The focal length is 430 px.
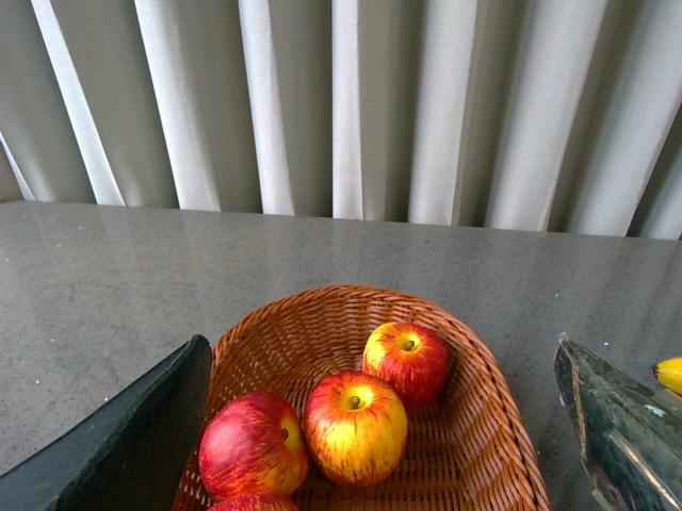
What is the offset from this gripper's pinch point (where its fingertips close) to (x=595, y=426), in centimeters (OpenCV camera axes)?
(4.1, 1.1, -1.9)

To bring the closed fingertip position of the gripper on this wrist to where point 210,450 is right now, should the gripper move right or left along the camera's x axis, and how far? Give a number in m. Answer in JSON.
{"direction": "left", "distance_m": 0.088}

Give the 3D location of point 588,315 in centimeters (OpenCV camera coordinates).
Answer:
(29.1, 6.3, 49.5)

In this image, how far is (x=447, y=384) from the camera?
14.25 inches

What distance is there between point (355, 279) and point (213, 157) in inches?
12.37

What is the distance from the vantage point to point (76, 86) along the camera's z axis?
60.9 centimetres

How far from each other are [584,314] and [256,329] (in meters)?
0.378

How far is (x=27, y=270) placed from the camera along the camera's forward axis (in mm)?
590

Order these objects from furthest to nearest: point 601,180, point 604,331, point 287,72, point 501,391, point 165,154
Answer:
point 165,154 → point 601,180 → point 287,72 → point 604,331 → point 501,391

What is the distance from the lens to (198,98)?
61.6 cm

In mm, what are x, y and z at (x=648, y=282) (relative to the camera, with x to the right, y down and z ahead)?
(405, 27, 553)

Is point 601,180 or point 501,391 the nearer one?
point 501,391

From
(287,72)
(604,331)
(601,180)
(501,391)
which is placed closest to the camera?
(501,391)

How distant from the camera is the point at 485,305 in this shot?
51.2 cm

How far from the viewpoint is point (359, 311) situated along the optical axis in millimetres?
423

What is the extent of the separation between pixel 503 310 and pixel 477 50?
1.097ft

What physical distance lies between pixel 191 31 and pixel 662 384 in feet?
2.248

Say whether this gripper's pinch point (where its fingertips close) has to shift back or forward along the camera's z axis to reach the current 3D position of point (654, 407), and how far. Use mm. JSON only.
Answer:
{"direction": "back", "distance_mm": 29}

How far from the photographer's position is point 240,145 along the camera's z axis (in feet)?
2.290

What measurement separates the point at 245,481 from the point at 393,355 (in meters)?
0.144

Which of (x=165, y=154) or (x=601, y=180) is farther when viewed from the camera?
(x=165, y=154)

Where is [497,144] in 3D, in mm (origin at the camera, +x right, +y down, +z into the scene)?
(242, -182, 654)

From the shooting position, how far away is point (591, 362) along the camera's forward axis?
86mm

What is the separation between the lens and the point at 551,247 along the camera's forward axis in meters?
0.632

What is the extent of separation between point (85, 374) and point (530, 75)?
25.26 inches

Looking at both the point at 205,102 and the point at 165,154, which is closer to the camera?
the point at 205,102

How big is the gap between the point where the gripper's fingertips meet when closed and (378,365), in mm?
244
